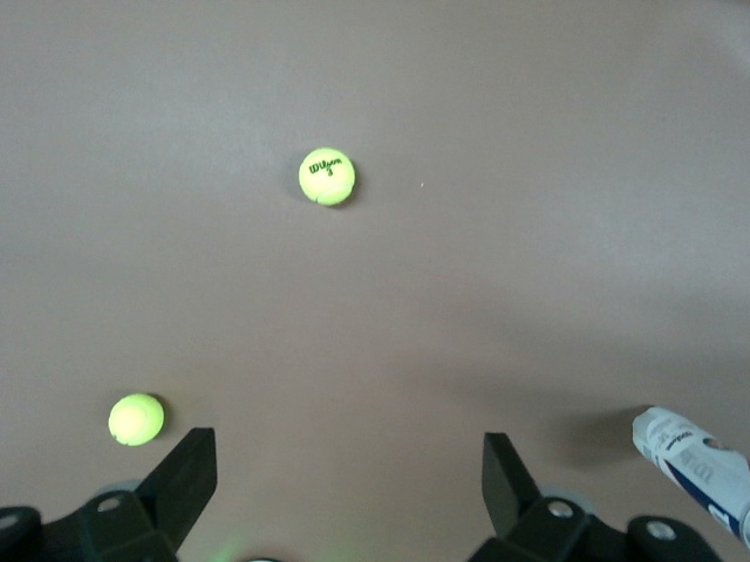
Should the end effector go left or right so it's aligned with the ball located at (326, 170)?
To grasp the ball located at (326, 170), the jaws have to slide left.

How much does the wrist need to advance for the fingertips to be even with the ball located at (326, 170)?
The along-axis distance from the fingertips to the ball located at (326, 170) works out to 39.0 cm.

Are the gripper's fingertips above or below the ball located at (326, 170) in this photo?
The gripper's fingertips appear below the ball located at (326, 170) in the photo.

